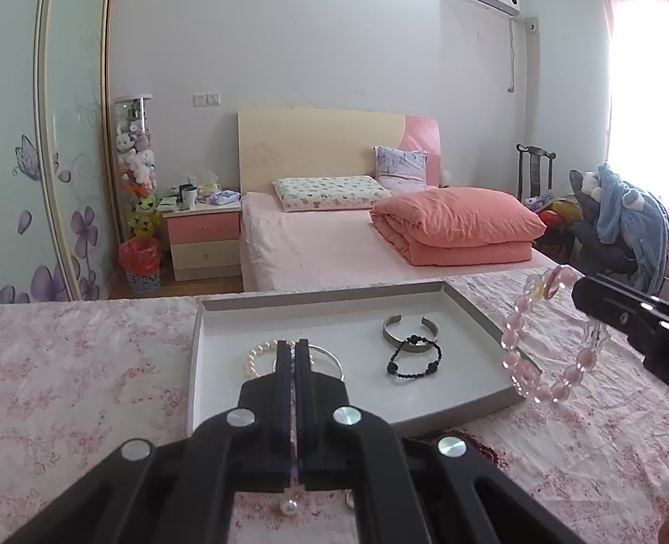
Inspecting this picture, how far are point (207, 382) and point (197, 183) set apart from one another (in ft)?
6.63

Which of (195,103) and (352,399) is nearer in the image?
(352,399)

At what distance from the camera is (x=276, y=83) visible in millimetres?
1955

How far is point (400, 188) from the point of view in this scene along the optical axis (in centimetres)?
214.4

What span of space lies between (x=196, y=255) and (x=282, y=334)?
172.2cm

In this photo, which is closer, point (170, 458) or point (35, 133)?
point (170, 458)

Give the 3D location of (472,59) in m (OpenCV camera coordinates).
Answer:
(1.219, -1.754, 2.261)

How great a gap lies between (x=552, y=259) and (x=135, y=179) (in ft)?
9.81

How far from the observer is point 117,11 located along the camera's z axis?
4.468ft

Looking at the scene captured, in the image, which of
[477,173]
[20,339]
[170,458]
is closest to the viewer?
[170,458]

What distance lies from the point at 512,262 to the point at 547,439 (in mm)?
1292

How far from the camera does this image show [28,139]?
0.85m

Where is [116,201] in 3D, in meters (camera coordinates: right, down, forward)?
(-1.440, -0.477, 1.878)

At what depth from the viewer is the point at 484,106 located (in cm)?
247.4

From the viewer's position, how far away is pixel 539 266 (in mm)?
1353

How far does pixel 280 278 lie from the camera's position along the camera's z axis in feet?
3.82

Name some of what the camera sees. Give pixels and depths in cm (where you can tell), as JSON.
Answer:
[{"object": "white tray", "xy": [211, 349], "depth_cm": 34.0}, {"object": "thin silver bangle", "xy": [331, 356]}, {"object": "loose pearl earring", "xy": [289, 509], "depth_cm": 18.7}, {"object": "white pearl bracelet", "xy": [254, 356]}, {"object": "black bead bracelet", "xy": [414, 363]}, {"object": "grey metal cuff", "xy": [409, 330], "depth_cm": 40.1}]

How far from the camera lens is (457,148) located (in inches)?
100.63
